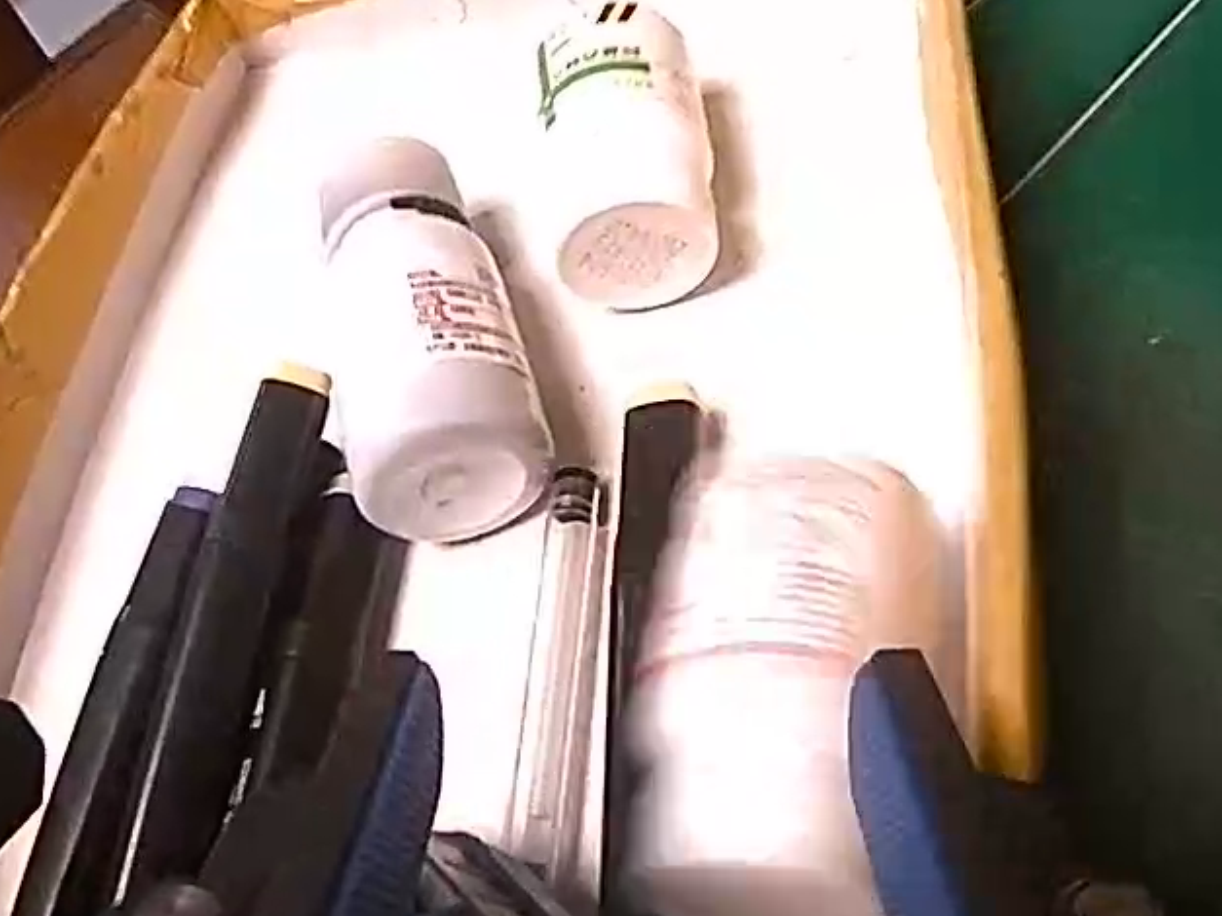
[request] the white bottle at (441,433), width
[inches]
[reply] 1.2
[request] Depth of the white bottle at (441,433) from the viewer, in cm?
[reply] 19.2
